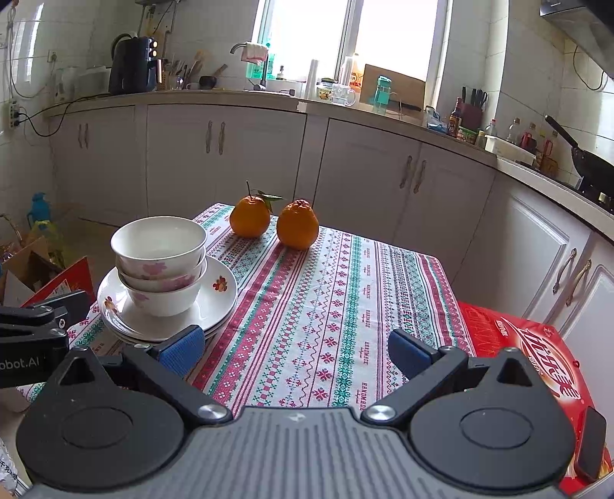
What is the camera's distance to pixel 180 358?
10.7 cm

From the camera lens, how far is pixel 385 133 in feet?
3.299

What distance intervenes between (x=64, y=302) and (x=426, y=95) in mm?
1798

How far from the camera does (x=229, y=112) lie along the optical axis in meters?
1.041

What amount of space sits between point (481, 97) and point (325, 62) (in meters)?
0.914

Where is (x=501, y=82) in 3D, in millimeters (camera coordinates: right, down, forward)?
(1040, -920, 945)

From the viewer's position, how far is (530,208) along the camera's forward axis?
2.410 ft

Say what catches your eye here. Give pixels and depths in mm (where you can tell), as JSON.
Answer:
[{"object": "patterned tablecloth", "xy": [334, 292], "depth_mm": 461}, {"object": "red box", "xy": [537, 353]}]

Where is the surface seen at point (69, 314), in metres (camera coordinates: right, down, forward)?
(-0.123, 0.028, 0.117)

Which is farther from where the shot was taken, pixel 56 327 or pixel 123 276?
pixel 123 276

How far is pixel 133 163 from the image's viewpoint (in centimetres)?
120.2

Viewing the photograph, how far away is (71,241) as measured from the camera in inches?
54.17

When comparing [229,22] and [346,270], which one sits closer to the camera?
[346,270]

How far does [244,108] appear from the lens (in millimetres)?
1028

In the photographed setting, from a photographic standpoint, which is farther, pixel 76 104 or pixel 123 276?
pixel 76 104

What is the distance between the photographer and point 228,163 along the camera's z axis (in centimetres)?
115.9

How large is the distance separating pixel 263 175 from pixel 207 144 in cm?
29.0

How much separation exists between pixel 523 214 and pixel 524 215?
11mm
